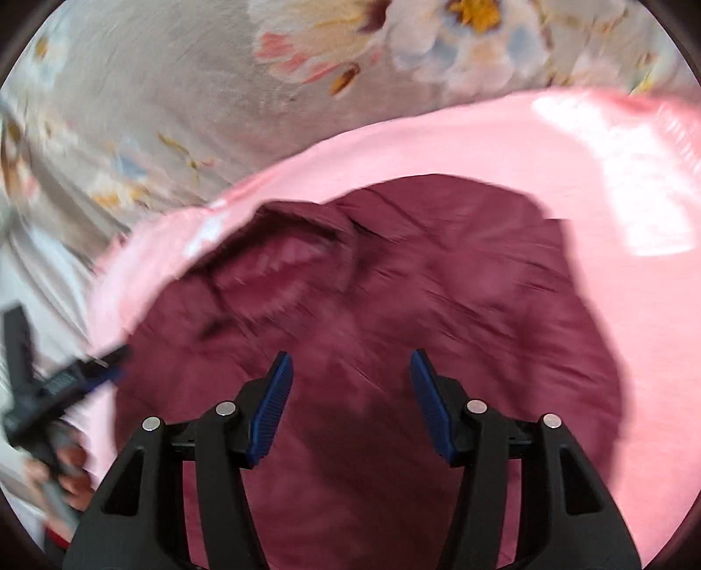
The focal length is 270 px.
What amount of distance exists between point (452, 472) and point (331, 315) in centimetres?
13.0

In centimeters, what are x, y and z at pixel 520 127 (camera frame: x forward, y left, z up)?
(23.3, -20.1, 18.5)

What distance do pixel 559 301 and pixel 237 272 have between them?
30.6 cm

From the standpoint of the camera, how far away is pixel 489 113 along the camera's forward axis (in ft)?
0.878

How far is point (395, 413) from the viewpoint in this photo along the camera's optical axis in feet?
0.451

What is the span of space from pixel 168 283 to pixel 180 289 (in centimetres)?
5.5

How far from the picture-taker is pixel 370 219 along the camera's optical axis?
216 millimetres

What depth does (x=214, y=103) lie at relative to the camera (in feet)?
0.881

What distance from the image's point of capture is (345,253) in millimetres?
204

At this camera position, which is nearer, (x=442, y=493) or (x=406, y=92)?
(x=442, y=493)

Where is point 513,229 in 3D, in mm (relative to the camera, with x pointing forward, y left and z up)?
(159, -112, 37)

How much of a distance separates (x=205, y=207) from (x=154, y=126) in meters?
0.224

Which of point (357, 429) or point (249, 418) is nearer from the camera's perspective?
point (249, 418)

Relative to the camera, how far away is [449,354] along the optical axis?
149mm

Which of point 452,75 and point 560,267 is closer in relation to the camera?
point 560,267

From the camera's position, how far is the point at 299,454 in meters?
0.149

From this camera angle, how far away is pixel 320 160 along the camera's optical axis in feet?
1.099

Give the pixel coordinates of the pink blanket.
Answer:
(614, 176)
